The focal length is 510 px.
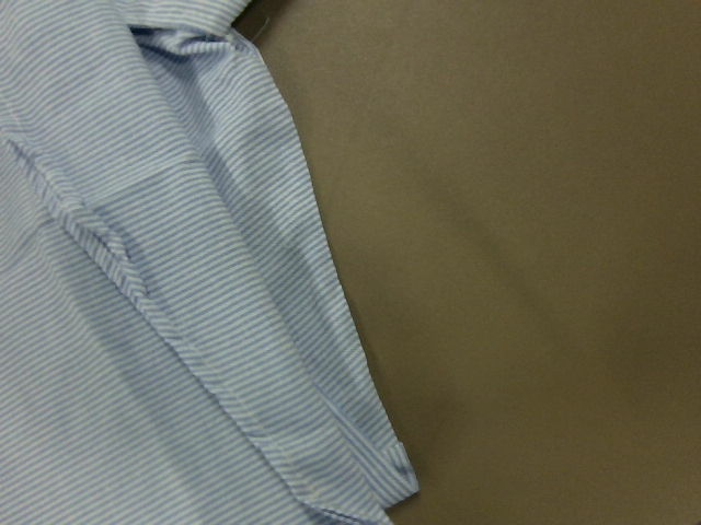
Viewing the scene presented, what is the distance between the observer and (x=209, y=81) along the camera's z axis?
0.21 metres

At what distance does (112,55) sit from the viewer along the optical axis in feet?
0.65

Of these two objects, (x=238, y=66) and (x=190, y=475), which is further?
(x=238, y=66)

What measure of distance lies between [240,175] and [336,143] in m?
0.04

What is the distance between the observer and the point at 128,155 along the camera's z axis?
0.19 metres

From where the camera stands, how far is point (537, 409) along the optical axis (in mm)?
185

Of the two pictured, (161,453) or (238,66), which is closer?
(161,453)

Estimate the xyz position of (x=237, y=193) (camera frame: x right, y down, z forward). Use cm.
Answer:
(-4.5, -2.7, 19.9)

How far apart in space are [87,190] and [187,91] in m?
0.06

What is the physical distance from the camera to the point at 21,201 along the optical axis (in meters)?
0.21

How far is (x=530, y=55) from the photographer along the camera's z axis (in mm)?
202

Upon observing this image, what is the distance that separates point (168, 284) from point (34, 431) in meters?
0.08

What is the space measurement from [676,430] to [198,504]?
17.1 centimetres

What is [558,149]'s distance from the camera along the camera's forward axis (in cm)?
19.6

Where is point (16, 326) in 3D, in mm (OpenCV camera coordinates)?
(-132, 26, 199)

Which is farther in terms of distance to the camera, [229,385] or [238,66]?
[238,66]

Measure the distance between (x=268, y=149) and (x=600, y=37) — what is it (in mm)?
139

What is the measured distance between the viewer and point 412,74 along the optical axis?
20.6cm

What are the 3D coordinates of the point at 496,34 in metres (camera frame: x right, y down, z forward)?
(0.059, -0.092, 0.205)

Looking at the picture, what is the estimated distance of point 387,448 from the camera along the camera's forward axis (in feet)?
0.61
